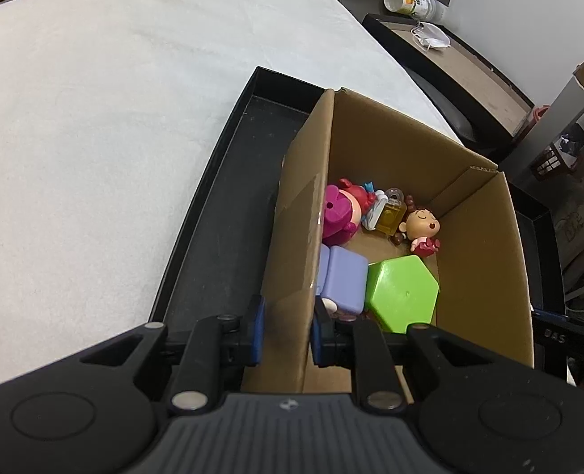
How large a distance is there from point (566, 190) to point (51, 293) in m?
0.85

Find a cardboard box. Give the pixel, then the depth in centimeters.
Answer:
[484, 239], 22.0 centimeters

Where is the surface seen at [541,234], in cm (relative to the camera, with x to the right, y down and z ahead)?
(33.6, 0.0, 35.6)

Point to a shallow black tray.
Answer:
(220, 203)

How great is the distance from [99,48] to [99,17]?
0.264 feet

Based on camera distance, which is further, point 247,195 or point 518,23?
point 518,23

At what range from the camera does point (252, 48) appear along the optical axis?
349mm

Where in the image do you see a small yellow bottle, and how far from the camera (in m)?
(390,216), 0.251 m

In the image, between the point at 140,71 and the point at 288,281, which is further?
the point at 140,71

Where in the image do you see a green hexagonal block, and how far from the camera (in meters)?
(403,292), 0.191 meters

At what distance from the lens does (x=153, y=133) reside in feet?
0.82

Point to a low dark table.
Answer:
(470,73)

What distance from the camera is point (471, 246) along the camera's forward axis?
9.10 inches

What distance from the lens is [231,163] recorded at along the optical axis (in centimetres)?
25.8

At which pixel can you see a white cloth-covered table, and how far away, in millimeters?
(68, 127), 225 millimeters

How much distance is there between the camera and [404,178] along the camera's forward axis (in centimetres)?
24.3

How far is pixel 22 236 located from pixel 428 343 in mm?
247

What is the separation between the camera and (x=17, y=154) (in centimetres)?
19.7

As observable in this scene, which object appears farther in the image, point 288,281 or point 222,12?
point 222,12

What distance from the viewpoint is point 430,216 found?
0.25 meters

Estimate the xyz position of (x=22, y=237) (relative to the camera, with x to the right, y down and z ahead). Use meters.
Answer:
(-0.189, 0.002, 0.177)

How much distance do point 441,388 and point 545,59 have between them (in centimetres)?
92.5

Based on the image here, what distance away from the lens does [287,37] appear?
383 millimetres
